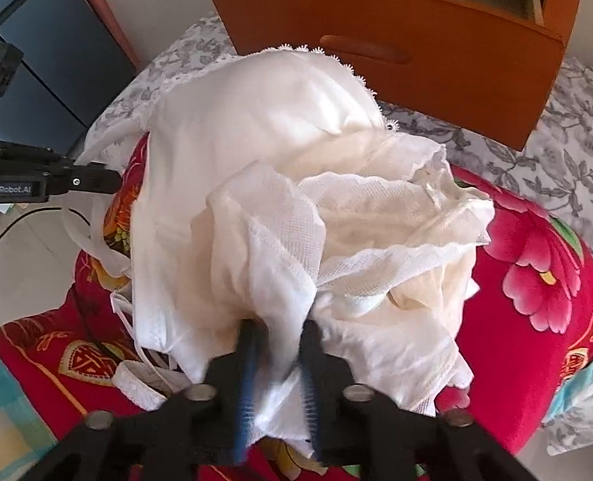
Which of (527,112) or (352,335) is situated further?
(527,112)

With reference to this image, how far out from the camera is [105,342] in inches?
7.69

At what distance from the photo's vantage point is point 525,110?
243 millimetres

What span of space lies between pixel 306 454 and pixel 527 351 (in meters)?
0.141

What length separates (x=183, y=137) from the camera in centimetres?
14.8

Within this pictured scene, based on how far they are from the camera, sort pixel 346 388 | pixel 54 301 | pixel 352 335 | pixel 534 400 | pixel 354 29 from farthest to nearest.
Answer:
pixel 54 301 > pixel 354 29 > pixel 534 400 > pixel 352 335 > pixel 346 388

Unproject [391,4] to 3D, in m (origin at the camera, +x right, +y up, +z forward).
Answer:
(0.088, 0.207, 0.230)

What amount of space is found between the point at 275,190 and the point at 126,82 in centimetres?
179.5

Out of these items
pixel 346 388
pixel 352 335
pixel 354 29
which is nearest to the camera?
pixel 346 388

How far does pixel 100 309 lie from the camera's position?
0.711 feet

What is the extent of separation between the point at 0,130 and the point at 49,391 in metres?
1.481

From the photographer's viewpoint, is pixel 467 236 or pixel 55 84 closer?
pixel 467 236

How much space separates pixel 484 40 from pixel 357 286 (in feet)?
0.825

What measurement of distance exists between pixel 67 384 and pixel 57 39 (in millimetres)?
1574

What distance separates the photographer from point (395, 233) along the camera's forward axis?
0.125 meters

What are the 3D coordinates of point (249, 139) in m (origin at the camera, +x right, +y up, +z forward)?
(-0.021, 0.045, 0.142)

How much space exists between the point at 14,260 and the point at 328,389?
1742mm

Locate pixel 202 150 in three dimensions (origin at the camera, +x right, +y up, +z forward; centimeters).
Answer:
(-4.3, 4.2, 14.4)

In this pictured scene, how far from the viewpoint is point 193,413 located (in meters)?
0.067

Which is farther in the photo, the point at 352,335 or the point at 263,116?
the point at 263,116

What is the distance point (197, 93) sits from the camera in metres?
0.152

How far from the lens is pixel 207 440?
2.49 inches

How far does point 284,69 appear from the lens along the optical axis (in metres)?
0.144
